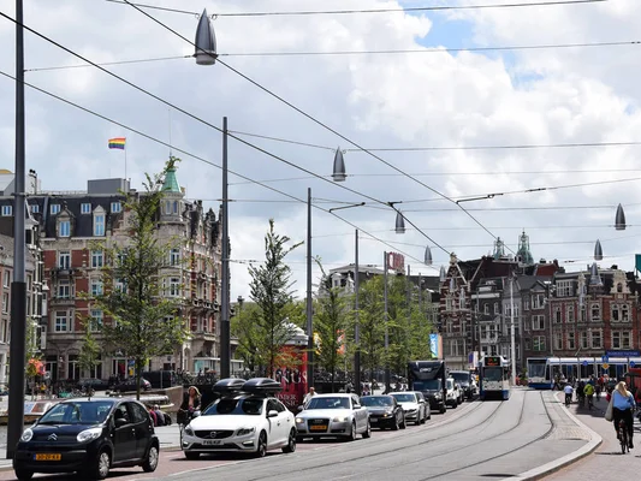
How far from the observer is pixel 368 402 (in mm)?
43772

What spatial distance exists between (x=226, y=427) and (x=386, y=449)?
17.6ft

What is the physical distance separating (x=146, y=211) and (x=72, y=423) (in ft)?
59.1

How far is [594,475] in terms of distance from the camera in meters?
21.2

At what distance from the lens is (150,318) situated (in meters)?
38.2

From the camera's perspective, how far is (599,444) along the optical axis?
3133 centimetres

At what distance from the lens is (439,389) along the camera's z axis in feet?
219

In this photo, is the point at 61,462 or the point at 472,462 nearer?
the point at 61,462

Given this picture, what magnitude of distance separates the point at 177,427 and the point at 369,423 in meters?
6.98

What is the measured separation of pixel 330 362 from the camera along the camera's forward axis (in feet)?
212

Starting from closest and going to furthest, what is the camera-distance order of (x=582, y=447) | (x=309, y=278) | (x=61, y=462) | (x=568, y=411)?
(x=61, y=462) → (x=582, y=447) → (x=309, y=278) → (x=568, y=411)

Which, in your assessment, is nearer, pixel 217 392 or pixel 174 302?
pixel 217 392

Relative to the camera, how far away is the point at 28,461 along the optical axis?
2025cm

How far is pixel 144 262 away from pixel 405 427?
1422 cm

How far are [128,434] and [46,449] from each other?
6.70ft

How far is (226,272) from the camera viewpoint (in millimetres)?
37986

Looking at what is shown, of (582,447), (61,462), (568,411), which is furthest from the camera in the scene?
(568,411)

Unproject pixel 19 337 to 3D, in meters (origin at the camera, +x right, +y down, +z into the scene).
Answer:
(-6.04, 1.94, 24.00)

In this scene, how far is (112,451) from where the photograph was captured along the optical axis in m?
21.2

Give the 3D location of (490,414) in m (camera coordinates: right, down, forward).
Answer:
(8.61, 8.82, 60.52)

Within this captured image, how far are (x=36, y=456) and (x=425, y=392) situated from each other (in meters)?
47.0

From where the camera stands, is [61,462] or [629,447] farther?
[629,447]

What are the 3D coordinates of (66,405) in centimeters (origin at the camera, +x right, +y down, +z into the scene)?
(-466, 304, 2195)
